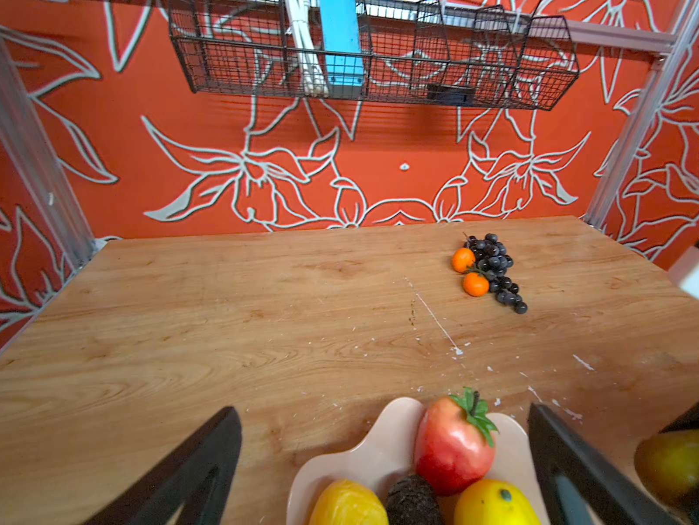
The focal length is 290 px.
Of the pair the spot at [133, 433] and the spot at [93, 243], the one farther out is the spot at [93, 243].
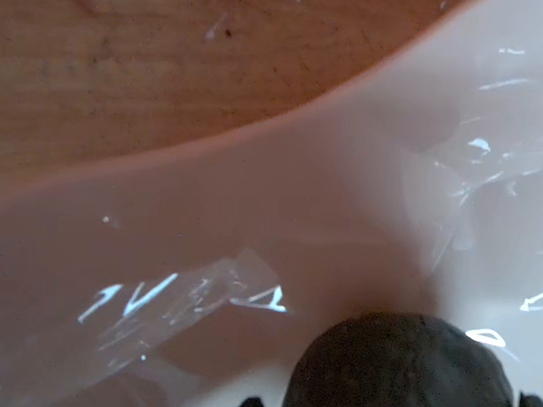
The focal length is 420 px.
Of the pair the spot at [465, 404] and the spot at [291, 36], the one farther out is the spot at [291, 36].
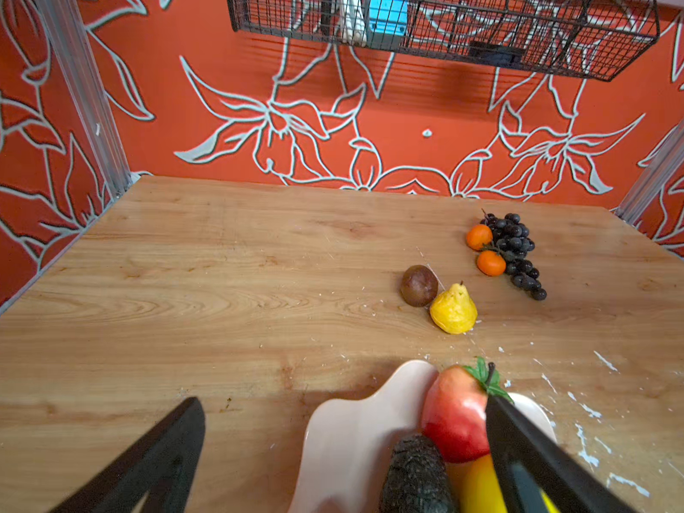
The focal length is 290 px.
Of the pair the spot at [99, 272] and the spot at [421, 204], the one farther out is the spot at [421, 204].
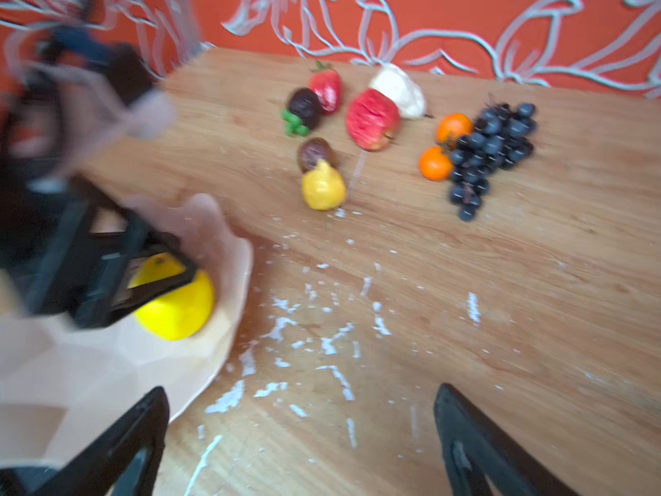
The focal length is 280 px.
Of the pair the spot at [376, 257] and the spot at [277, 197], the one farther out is the spot at [277, 197].
